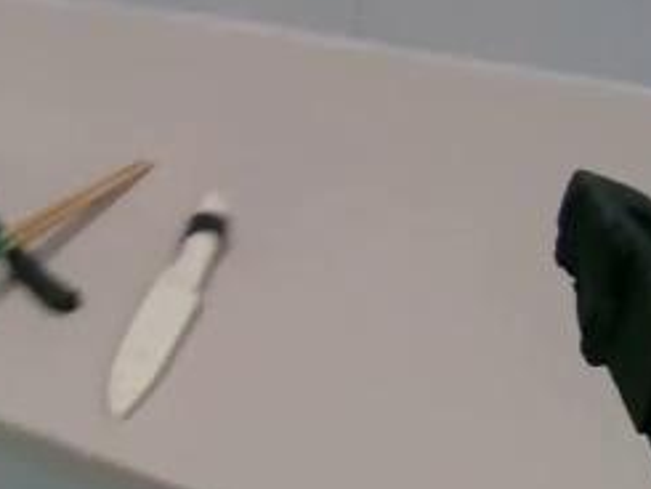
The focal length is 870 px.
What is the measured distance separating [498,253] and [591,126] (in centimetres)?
26.1

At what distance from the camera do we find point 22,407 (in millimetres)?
396

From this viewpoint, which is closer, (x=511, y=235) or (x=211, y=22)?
(x=511, y=235)

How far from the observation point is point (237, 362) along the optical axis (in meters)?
0.45

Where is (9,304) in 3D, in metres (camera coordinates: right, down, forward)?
(-0.178, 0.034, 0.464)

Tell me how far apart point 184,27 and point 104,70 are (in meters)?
0.15

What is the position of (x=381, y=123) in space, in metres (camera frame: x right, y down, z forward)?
(0.043, -0.102, 0.743)

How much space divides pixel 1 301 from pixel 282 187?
0.23m

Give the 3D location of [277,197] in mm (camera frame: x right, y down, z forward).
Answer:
(-36, -32, 607)

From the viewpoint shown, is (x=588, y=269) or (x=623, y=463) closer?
(x=588, y=269)

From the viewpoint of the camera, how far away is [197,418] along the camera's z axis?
41.0 centimetres

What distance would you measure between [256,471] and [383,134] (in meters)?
0.39

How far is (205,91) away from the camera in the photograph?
0.76 metres

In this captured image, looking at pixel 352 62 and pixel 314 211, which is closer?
pixel 314 211

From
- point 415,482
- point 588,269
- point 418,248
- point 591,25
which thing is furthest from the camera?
point 591,25

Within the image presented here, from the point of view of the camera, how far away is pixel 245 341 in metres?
0.47

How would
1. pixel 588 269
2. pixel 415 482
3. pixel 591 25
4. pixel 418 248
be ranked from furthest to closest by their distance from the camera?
pixel 591 25, pixel 418 248, pixel 415 482, pixel 588 269

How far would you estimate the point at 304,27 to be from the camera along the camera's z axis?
917 millimetres

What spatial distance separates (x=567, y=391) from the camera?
0.47 metres

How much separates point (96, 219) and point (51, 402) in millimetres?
178

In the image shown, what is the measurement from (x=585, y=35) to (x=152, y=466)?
2.130ft

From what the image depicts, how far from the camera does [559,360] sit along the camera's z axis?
49.1cm

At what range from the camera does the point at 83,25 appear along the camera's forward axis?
893 millimetres
